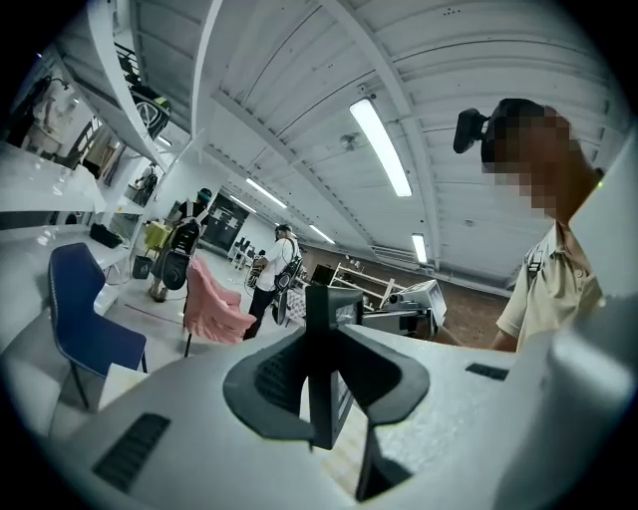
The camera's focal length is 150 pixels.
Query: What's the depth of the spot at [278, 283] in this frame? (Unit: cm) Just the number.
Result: 167.5
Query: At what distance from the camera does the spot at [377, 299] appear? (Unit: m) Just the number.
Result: 4.158
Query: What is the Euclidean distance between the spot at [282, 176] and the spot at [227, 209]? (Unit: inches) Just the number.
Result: 106.7
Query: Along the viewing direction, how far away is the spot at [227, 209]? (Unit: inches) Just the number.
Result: 181.5
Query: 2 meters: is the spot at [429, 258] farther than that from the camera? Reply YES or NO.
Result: YES
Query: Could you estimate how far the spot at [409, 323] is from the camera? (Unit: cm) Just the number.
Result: 20.1
